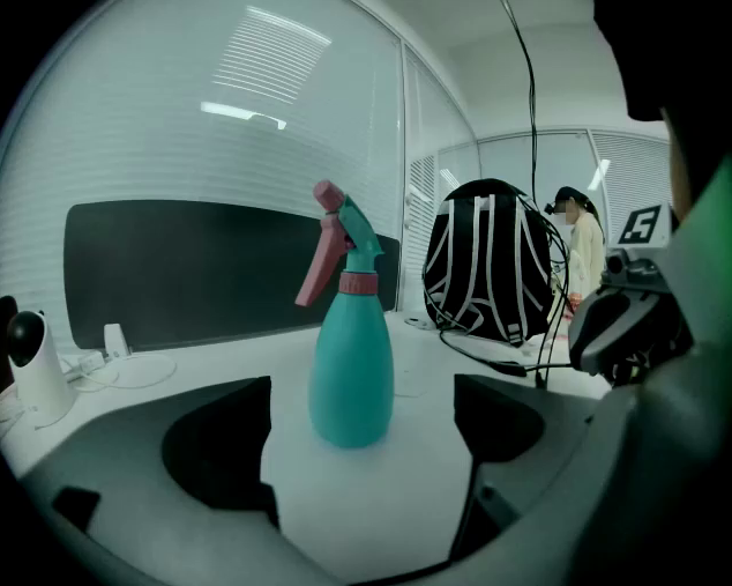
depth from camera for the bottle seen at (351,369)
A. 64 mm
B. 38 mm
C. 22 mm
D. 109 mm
D
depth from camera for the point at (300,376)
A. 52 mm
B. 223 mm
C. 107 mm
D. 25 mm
B
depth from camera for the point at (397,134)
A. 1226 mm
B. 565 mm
B
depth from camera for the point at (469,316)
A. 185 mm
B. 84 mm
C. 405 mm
C
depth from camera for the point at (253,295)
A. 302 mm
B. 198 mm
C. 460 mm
A
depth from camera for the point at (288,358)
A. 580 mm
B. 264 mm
B
